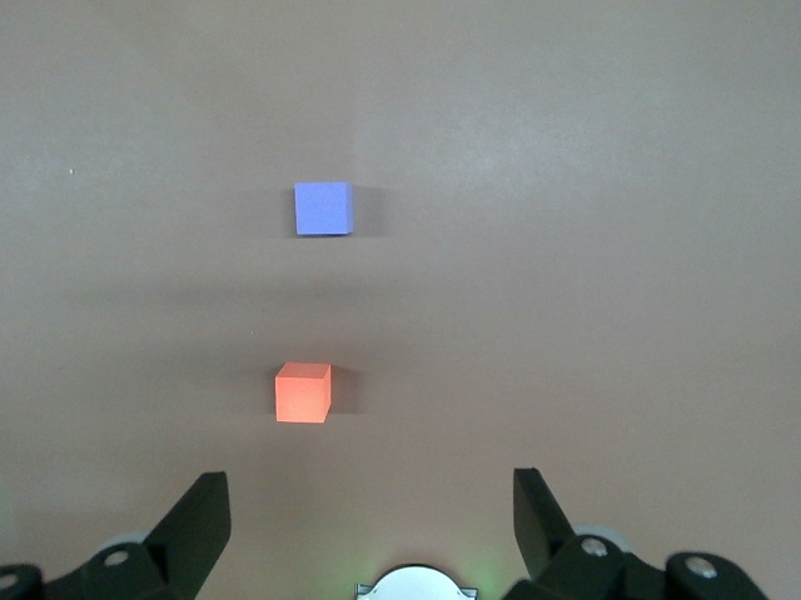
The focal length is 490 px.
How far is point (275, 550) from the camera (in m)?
0.734
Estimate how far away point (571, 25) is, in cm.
56.9
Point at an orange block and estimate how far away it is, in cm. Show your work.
Position in the image: (302, 381)
Edge pixels: (303, 363), (303, 421)
Span in the image = 421 - 363 = 58 px
Actual span ≈ 7.8 cm
Depth = focal length * actual span / span in the image = 490 * 7.8 / 58 = 65.9 cm
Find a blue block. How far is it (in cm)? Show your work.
Position in the image: (323, 205)
Edge pixels: (295, 209), (352, 209)
Span in the image = 352 - 295 = 57 px
Actual span ≈ 6.5 cm
Depth = focal length * actual span / span in the image = 490 * 6.5 / 57 = 55.9 cm
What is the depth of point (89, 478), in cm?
71.8
